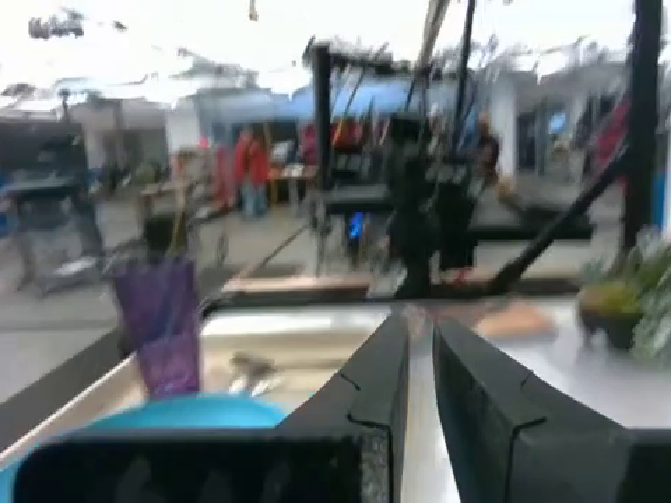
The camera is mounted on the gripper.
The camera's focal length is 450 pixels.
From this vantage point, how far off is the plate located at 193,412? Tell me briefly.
It's roughly 43 cm from the lens.
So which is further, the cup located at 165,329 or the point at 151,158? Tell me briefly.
Looks like the point at 151,158.
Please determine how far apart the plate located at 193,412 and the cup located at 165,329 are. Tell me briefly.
They're about 12 cm apart.
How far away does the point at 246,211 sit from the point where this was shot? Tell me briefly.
Somewhere near 468 cm.
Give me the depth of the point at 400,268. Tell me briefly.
It's 73 cm away.
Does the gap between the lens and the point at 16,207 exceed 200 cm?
Yes
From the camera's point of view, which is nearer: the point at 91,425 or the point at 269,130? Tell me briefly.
The nearer one is the point at 91,425.
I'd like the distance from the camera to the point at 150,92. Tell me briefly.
About 435 cm.
